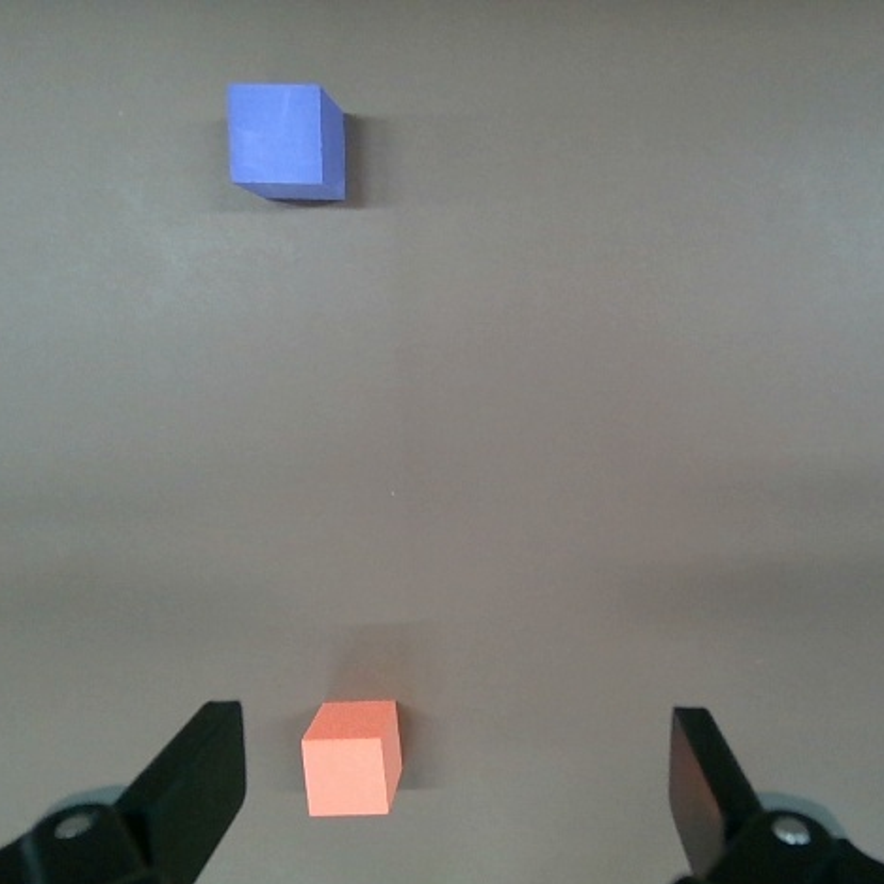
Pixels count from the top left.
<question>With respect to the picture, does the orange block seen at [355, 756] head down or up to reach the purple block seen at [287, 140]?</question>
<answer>Up</answer>
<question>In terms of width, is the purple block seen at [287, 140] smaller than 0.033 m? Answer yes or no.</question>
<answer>No</answer>
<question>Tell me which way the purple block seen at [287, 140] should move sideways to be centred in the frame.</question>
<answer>Right</answer>
